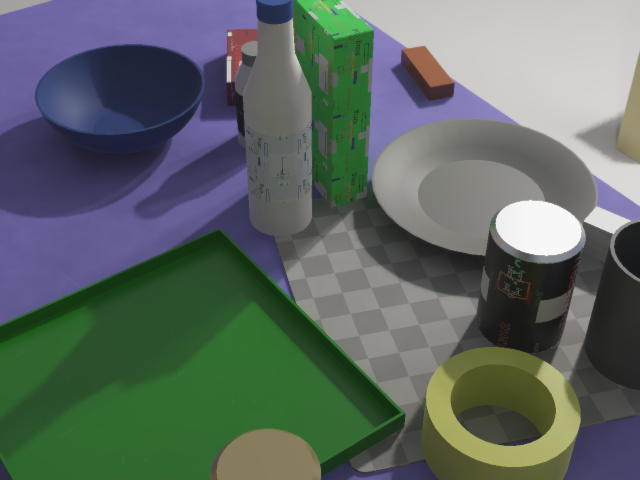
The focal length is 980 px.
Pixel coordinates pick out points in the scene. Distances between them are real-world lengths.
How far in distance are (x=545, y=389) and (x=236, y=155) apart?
0.440 metres

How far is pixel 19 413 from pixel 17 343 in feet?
0.249

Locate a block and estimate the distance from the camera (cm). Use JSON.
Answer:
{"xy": [427, 73], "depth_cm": 111.5}

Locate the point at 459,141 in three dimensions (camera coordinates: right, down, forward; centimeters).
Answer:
(14.5, -10.2, 102.0)

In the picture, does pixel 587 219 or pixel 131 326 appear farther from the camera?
pixel 587 219

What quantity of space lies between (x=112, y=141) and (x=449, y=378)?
0.431 meters

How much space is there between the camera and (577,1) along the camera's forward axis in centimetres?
323.1

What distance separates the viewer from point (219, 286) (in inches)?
34.20

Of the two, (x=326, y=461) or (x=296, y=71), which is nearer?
(x=326, y=461)

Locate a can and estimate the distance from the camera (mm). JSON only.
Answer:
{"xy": [529, 275], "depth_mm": 751}

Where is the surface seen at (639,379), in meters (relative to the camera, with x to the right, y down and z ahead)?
(0.253, 0.110, 0.777)

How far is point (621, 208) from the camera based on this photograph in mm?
962

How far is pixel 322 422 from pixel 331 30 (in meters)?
0.334

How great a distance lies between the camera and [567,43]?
3.023m

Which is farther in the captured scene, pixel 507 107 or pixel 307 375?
pixel 507 107

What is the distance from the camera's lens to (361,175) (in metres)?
0.948

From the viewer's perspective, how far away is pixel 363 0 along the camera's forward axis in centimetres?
323.0

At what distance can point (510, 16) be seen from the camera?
3152 millimetres

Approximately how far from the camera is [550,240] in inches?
29.69
